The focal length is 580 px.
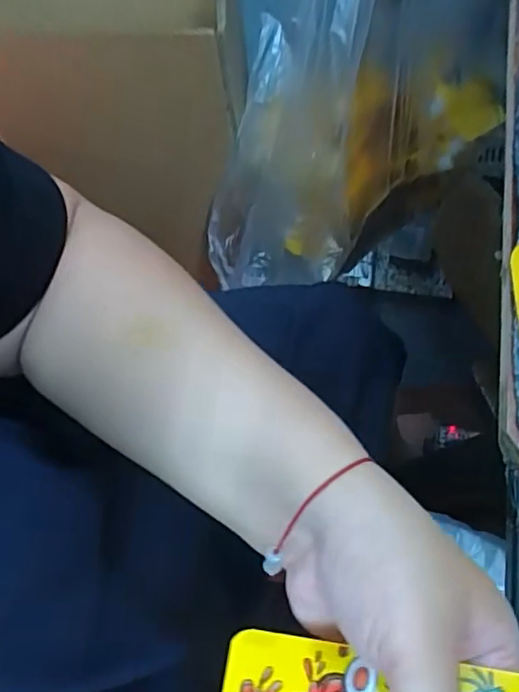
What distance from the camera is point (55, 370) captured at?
0.32 meters

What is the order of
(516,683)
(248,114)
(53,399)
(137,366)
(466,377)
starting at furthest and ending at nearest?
(466,377) > (248,114) > (53,399) > (137,366) > (516,683)

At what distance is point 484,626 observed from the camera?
0.676ft

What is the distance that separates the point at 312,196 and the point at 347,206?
44 millimetres

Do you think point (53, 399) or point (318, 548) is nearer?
point (318, 548)

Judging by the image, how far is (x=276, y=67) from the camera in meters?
0.66

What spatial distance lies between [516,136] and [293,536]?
0.30 metres

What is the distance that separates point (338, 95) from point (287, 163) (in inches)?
3.55

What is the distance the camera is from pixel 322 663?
21.6 centimetres

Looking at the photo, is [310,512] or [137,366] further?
[137,366]

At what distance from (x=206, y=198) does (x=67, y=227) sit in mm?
461

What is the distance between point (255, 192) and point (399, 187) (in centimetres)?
18.7

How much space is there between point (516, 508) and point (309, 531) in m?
0.14

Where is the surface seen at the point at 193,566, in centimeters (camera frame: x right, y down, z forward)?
(-4.0, 13.5, 34.5)

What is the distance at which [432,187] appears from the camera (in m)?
0.78

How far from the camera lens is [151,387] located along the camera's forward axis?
0.922ft

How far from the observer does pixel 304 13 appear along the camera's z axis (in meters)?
0.61

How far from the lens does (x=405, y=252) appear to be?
110.1 cm

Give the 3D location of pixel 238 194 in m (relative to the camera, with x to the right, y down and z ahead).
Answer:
(-0.021, -0.173, 0.742)

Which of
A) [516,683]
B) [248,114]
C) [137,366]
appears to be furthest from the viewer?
[248,114]

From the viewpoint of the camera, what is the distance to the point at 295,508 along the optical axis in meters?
0.23

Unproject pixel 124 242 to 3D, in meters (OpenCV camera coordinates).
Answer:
(-0.069, -0.051, 0.332)

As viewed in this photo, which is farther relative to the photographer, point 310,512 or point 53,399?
point 53,399
